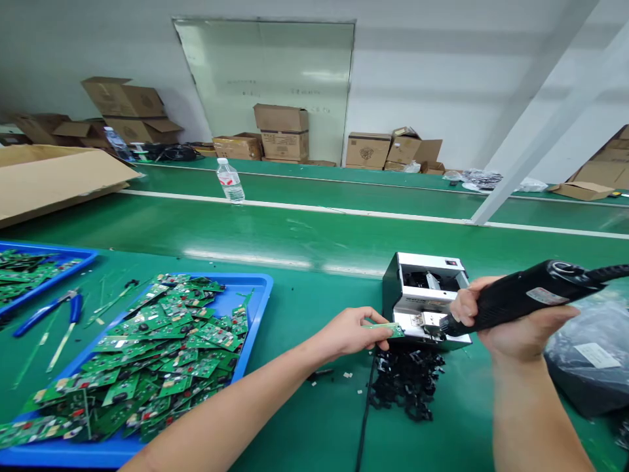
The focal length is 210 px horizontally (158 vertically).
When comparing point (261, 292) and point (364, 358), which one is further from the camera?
point (261, 292)

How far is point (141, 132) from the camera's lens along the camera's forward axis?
294.5 cm

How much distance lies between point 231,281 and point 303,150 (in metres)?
2.754

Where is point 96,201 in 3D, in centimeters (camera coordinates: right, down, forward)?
(-92.3, -19.7, 99.1)

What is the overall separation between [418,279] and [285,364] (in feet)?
1.110

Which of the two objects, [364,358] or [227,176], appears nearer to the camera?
[364,358]

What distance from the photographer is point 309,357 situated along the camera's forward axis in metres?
0.264

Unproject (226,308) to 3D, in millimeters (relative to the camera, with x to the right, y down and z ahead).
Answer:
(-182, 202, 458)

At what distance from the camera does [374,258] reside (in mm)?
600

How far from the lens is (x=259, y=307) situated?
0.428 metres

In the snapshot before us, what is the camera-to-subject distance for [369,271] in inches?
21.58

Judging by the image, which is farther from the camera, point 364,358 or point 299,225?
point 299,225

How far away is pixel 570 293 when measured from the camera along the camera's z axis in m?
0.139

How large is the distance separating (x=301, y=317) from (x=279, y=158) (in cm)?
280.3

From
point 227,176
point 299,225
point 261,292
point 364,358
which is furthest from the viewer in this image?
point 227,176

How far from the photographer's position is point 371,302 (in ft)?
1.500

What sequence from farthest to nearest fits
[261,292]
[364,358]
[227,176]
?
[227,176] → [261,292] → [364,358]

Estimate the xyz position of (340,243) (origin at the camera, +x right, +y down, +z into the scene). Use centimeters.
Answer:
(8.6, 3.4, 65.3)

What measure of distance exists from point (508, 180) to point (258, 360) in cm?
94.4

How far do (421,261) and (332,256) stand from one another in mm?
275

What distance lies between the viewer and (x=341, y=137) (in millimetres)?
2873

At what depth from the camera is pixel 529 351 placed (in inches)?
6.84

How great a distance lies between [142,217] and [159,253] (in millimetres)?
312
